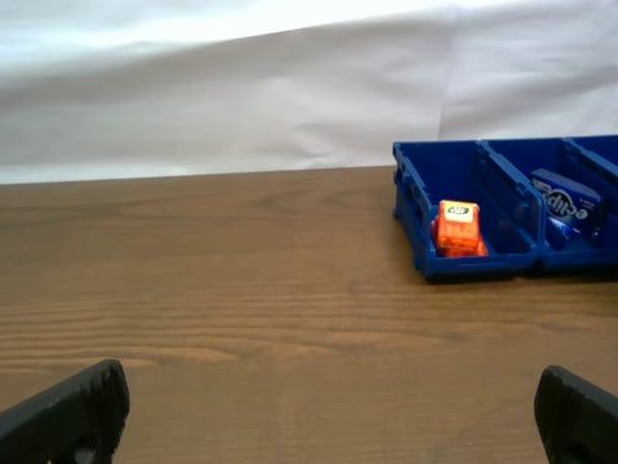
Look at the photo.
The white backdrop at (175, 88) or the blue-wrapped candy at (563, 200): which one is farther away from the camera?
white backdrop

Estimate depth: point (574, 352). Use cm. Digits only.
31.1

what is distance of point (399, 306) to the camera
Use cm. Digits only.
36.4

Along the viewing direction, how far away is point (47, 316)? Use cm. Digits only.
37.1

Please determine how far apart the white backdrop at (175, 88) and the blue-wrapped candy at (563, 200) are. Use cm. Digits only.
47.6

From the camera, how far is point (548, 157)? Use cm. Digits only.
47.7

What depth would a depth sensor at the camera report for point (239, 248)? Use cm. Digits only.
45.1

